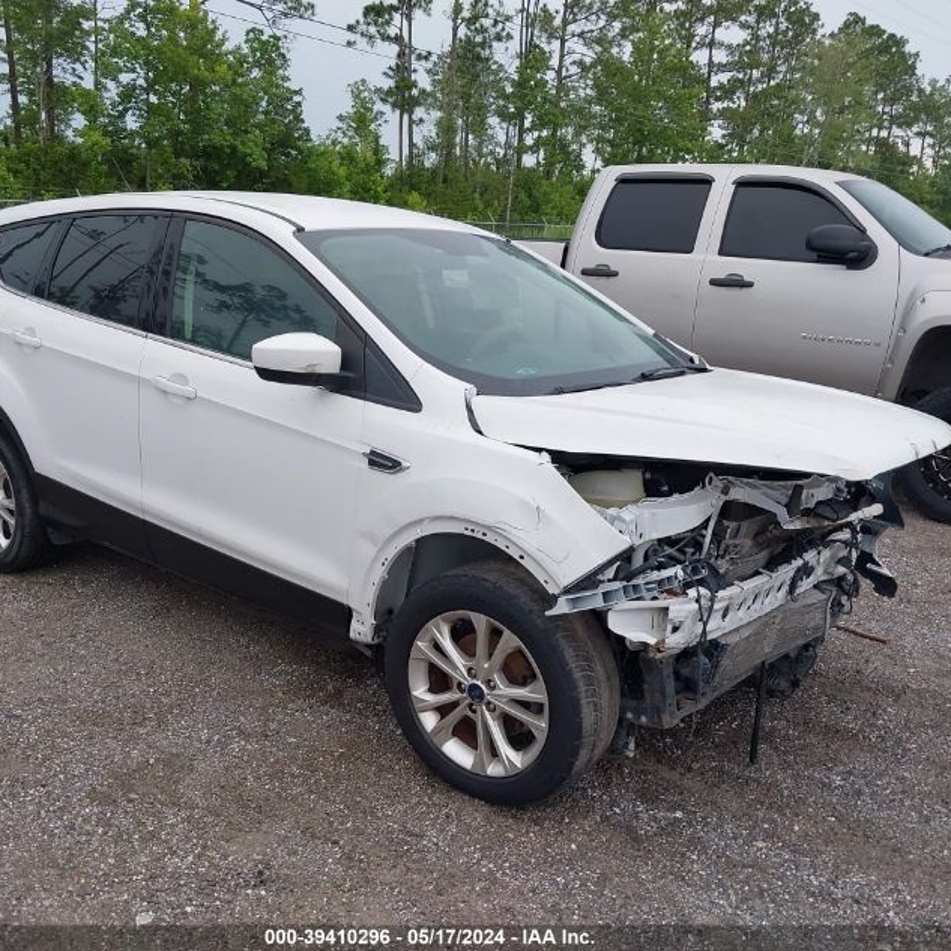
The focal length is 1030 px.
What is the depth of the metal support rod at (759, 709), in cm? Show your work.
Opposite edges: (763, 664), (753, 764)
True span ≈ 32.7 cm
Span in pixels = √((763 − 753)² + (764 − 664)²) = 100 px
Depth = focal length × true span ÷ span in pixels = 1030 × 32.7 ÷ 100 = 336.8 cm
